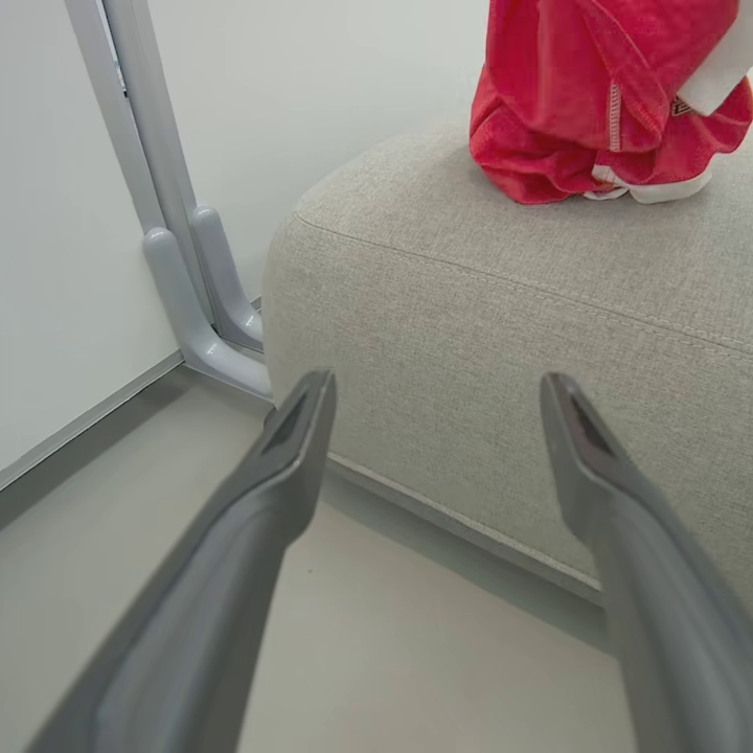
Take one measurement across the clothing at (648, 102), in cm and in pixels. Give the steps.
True size ≈ 18.0 cm
Endpoints: (473, 102), (752, 102)
Size in the image = 752 − 473 = 279 px
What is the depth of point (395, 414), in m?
0.394
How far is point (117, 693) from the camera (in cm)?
4.9
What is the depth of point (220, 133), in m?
0.612
